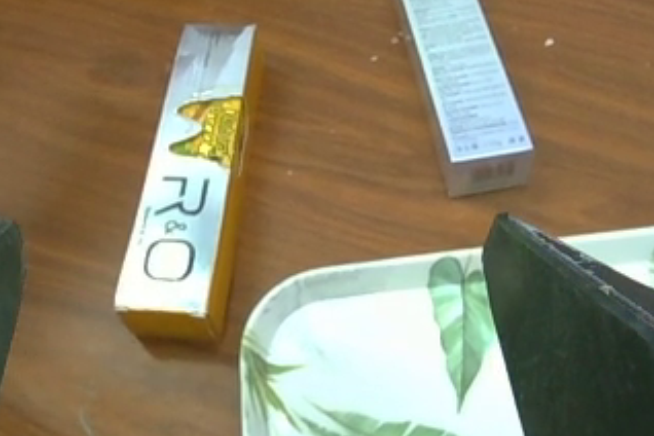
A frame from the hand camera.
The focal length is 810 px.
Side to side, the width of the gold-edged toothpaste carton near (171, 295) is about 5.2 centimeters.
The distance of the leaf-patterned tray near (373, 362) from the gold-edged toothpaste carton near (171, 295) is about 10.5 centimeters.
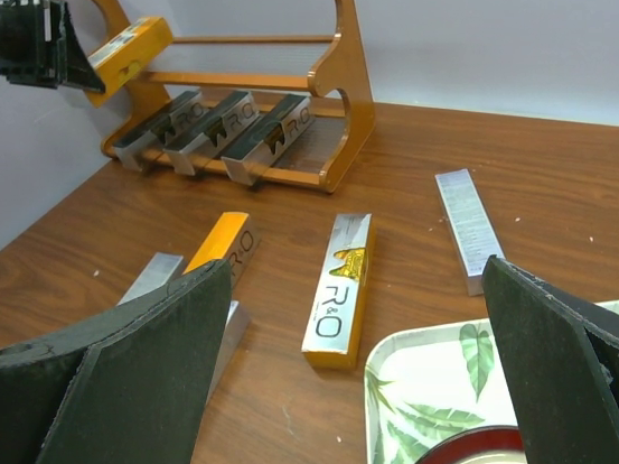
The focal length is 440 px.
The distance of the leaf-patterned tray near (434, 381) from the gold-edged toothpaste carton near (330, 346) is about 10.5 centimeters.
